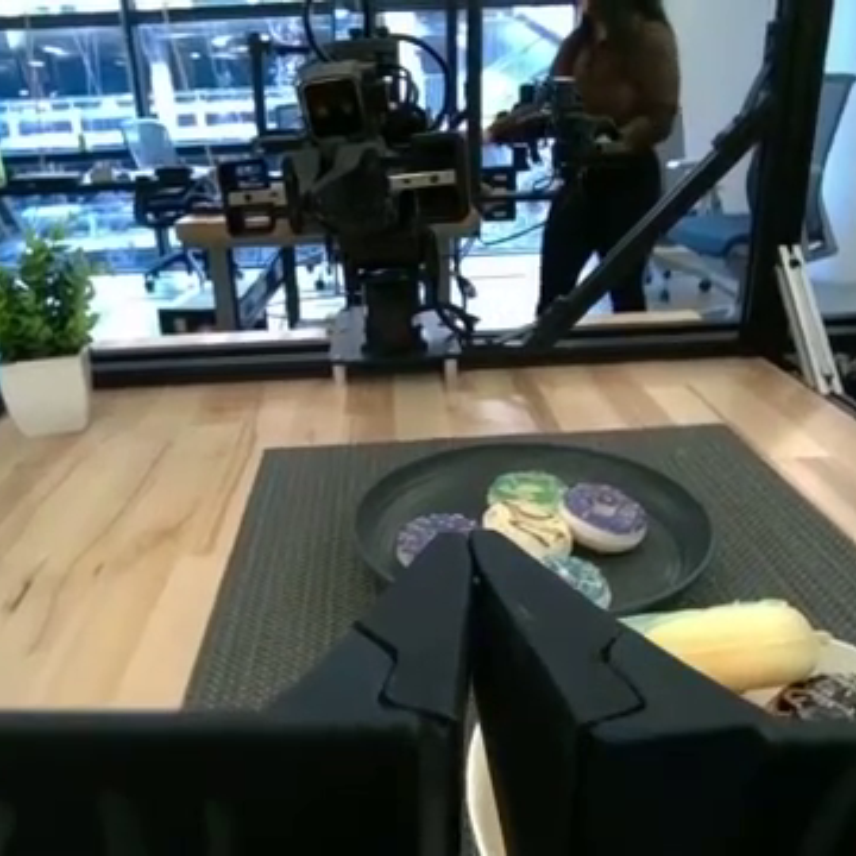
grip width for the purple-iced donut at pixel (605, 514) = 45 millimetres.
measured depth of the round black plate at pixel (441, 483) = 491 millimetres.
